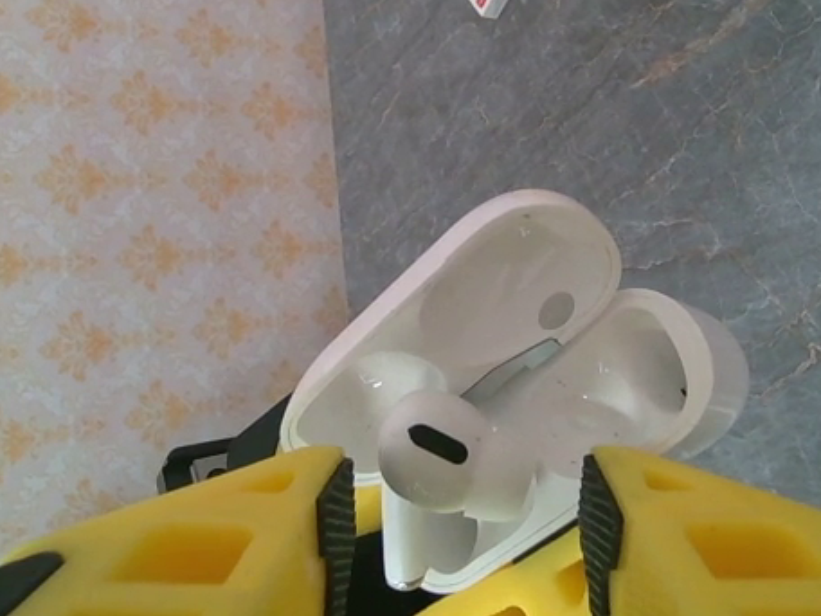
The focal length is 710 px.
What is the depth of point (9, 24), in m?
0.59
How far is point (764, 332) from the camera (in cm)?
34.0
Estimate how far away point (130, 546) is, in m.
0.07
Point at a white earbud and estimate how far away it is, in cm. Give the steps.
Position in the image: (447, 460)
Edges: (379, 432), (531, 482)
Span in pixels = √((531 − 379)² + (482 − 432)²) = 160 px
Physical span ≈ 2.3 cm
Depth = focal length × physical span / span in pixels = 710 × 2.3 / 160 = 10.2 cm
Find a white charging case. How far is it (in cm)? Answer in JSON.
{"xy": [647, 373], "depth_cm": 9.4}
